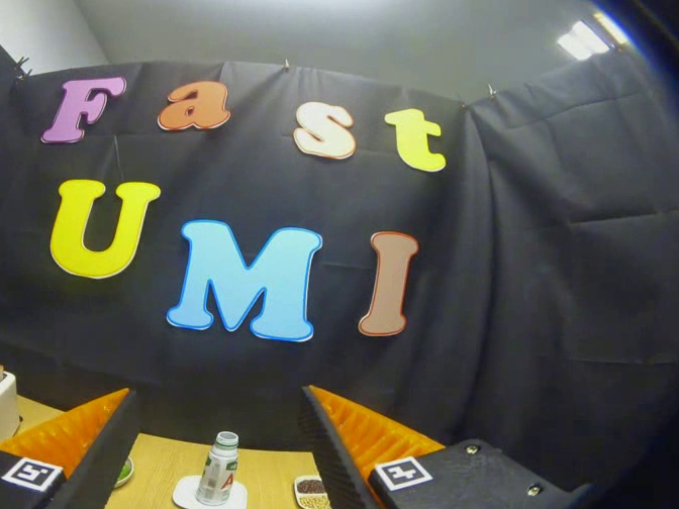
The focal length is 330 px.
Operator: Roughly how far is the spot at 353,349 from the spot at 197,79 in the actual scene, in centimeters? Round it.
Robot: 112
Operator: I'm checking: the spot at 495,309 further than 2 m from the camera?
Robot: nope
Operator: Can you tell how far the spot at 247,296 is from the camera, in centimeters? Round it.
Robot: 81
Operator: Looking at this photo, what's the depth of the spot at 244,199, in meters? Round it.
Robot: 0.87
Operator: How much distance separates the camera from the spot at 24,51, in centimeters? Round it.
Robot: 87
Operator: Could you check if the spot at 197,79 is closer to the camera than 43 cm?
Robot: nope
